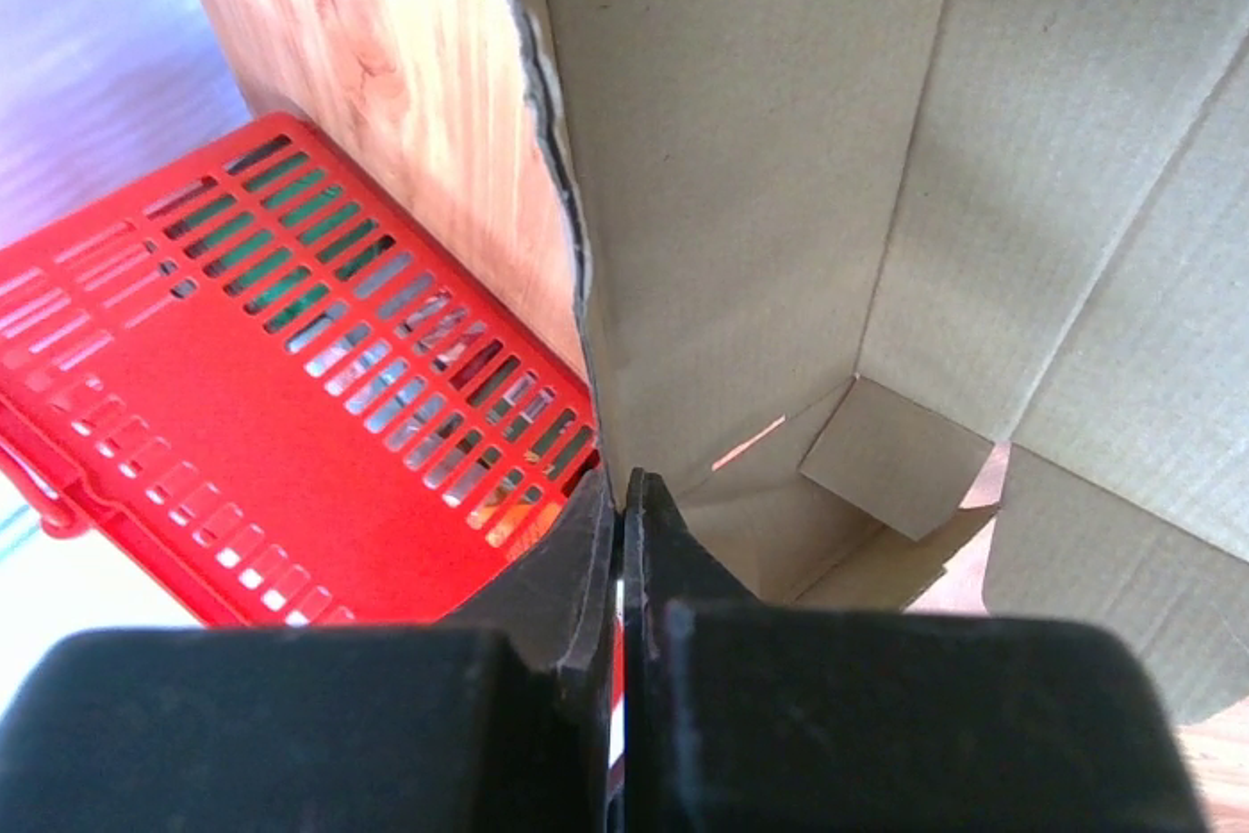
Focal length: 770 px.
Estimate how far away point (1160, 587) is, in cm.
18.2
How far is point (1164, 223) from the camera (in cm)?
14.9
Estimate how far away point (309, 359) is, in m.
0.421
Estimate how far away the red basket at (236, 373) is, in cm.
40.9
